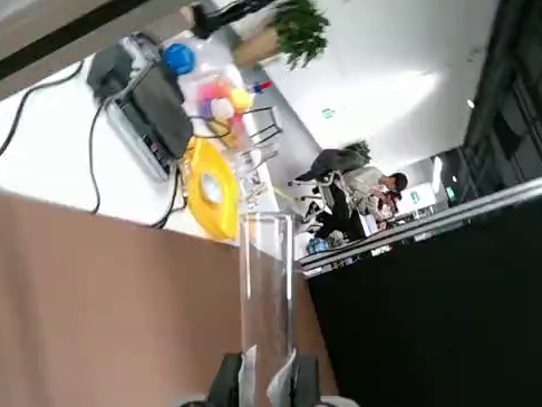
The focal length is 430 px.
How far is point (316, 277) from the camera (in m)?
1.41
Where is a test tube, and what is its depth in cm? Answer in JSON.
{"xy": [265, 231], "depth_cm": 13.4}
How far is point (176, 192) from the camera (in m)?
0.77
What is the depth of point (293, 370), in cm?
13.8
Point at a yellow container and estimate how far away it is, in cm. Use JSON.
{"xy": [209, 177], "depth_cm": 85.3}
